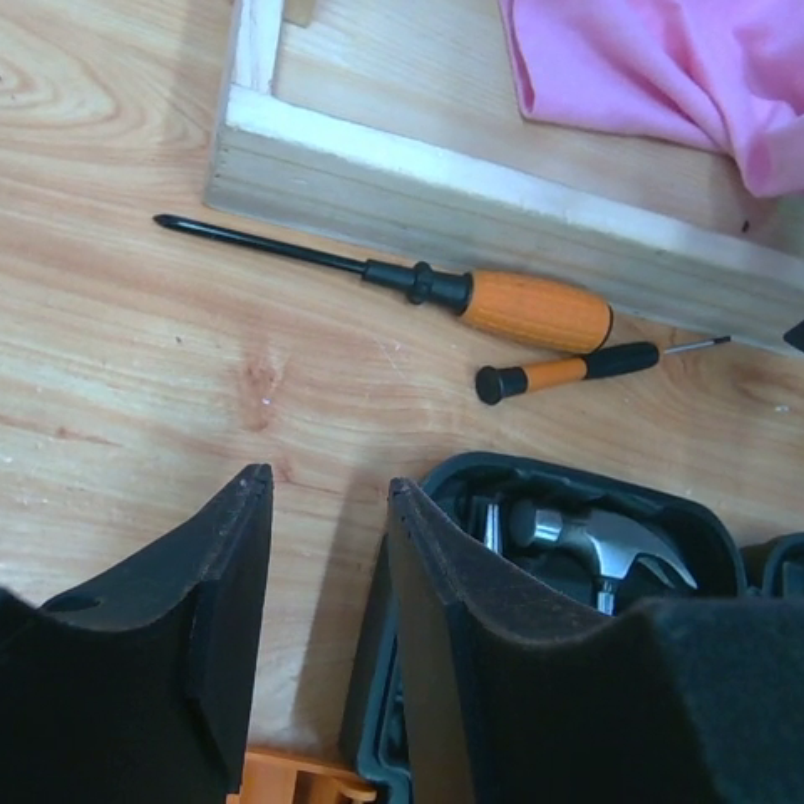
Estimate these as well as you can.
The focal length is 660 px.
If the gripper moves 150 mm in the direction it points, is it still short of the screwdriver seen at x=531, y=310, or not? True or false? false
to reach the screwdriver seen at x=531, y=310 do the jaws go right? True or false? true
